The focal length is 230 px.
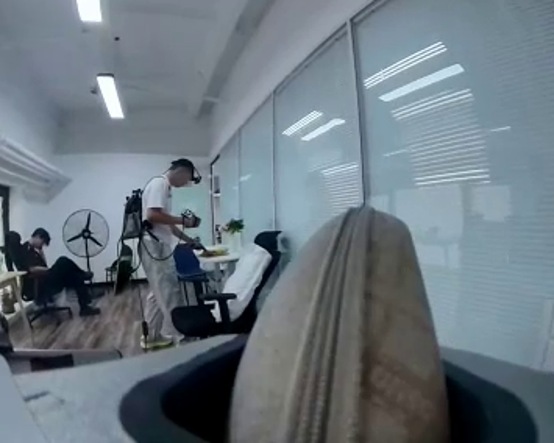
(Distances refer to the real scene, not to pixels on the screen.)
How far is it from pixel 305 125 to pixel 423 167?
3.415 ft

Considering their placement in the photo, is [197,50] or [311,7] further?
[197,50]

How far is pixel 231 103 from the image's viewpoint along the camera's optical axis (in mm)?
3386

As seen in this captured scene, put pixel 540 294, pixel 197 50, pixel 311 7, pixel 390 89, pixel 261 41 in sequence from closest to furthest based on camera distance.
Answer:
pixel 540 294, pixel 390 89, pixel 311 7, pixel 261 41, pixel 197 50

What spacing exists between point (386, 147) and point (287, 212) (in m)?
1.055

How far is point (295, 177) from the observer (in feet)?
5.971

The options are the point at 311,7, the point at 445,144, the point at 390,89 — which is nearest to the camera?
the point at 445,144

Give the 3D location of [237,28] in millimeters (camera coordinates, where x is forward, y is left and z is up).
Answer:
(2542, 579, 2391)

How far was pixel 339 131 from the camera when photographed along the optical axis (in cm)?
134.5

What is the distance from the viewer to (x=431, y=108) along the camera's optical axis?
2.659ft

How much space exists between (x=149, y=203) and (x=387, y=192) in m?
1.656

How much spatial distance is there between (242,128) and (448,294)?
9.657 feet

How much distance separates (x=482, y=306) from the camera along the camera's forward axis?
2.091 feet

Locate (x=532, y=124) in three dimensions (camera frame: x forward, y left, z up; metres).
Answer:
(0.464, -0.809, 0.335)

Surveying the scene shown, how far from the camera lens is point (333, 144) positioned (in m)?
1.406

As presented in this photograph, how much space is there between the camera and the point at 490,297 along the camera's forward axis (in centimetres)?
61.3

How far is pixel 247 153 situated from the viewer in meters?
2.848

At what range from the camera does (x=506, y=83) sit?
1.712 ft

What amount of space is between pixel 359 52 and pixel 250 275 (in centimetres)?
160.1

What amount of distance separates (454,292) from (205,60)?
3.838 m

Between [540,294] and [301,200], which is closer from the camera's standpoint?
[540,294]

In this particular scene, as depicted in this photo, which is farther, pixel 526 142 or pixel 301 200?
pixel 301 200

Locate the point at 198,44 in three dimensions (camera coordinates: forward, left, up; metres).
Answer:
(2.764, 1.122, 2.334)
